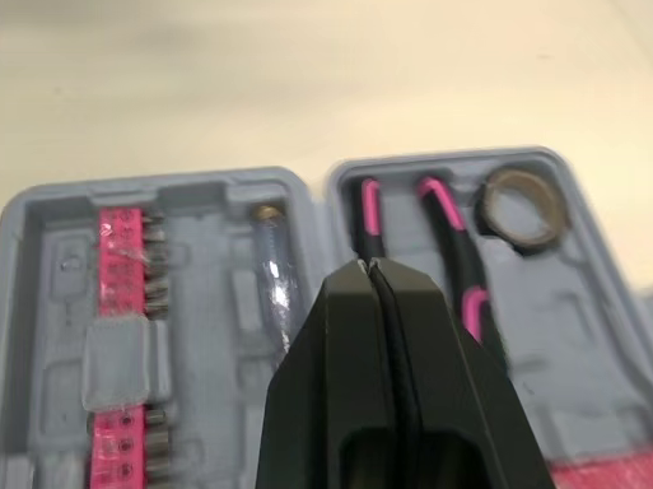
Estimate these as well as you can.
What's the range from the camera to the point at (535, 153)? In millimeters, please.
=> 236
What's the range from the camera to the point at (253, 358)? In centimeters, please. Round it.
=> 18
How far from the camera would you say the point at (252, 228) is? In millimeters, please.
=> 208
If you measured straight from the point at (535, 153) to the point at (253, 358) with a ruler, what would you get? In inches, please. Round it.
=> 6
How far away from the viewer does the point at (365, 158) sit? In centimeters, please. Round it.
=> 24
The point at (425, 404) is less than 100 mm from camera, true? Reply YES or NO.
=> YES.
